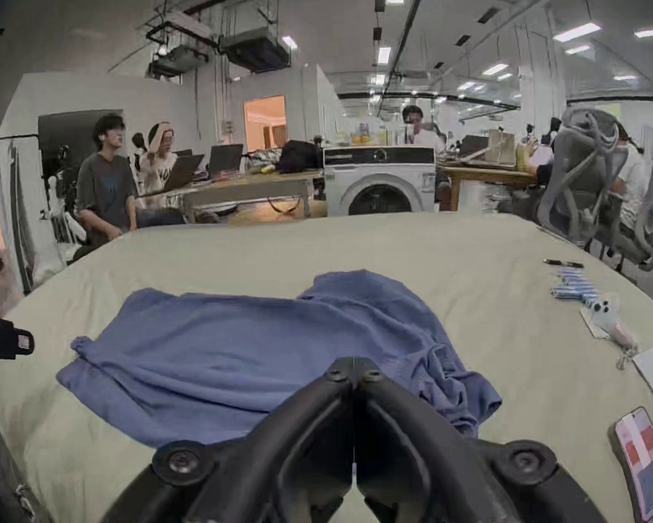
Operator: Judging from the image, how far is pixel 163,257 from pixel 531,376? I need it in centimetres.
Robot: 95.4 cm.
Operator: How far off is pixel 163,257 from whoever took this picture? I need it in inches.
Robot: 28.2 in.
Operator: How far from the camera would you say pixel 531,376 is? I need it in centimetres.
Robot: 21.9 cm.
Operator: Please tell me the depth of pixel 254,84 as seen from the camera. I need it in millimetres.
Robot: 5033 mm.
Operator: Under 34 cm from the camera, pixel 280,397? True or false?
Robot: True.
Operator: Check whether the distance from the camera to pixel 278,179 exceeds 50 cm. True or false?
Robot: True.
